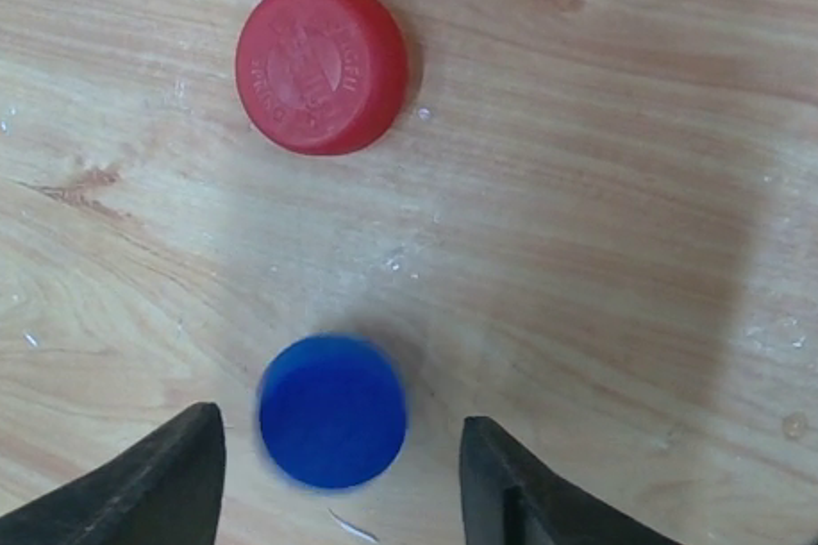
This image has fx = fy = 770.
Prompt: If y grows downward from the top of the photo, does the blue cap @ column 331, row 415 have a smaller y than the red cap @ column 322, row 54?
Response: no

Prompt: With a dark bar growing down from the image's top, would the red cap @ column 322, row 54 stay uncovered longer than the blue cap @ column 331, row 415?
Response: no

